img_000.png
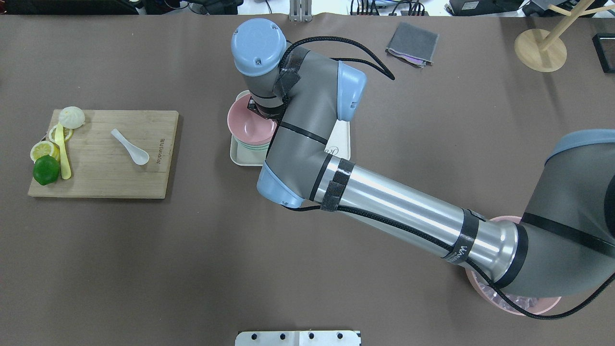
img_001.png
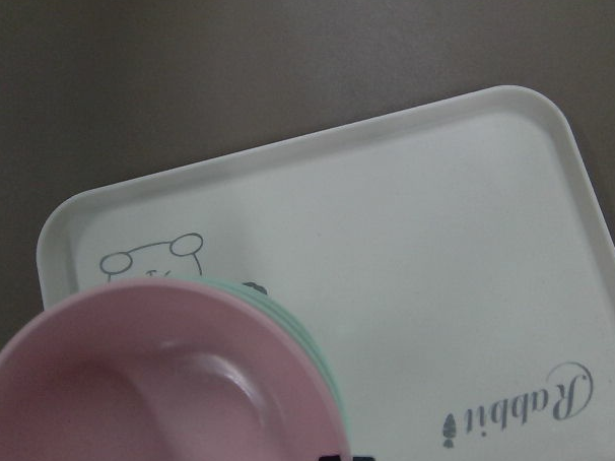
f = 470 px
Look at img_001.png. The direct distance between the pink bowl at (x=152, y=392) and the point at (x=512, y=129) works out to 0.241 m.
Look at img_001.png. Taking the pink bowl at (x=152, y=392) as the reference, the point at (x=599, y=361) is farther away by 0.043 m.
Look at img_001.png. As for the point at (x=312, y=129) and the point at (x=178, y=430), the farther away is the point at (x=312, y=129).
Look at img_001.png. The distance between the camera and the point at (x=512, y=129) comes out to 0.276 m.
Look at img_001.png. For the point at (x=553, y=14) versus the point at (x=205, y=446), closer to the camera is the point at (x=205, y=446).
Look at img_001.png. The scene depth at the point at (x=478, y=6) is 0.290 m.
